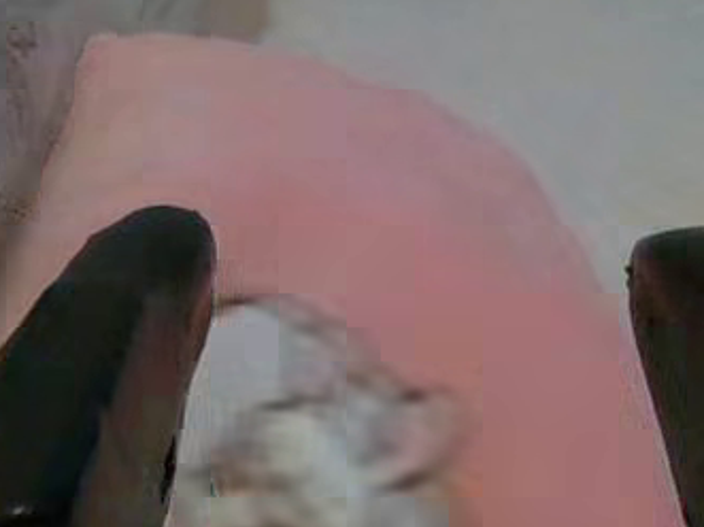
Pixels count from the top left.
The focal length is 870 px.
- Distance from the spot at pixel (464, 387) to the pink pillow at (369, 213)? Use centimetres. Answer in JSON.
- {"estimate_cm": 7.7}
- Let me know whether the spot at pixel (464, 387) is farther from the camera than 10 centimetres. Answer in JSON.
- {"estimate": true}
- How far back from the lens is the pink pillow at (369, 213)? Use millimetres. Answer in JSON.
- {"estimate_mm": 289}
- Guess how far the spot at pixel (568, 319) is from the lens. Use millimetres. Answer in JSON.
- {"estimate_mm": 292}
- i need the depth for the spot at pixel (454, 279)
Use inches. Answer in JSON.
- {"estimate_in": 10.8}
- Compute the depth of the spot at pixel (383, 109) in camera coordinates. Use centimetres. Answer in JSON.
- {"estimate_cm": 39.5}
